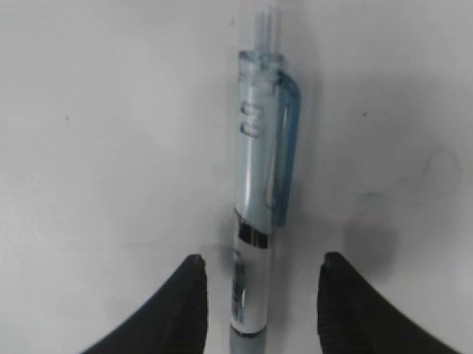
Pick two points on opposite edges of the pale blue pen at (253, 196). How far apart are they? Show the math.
True span ≈ 1.5 cm
Endpoints: (235, 196), (287, 197)
Apparent span = sqrt((287 - 235)^2 + (197 - 196)^2) = 52 px
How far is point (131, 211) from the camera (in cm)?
12.3
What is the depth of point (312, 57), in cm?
10.0
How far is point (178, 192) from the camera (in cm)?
11.9
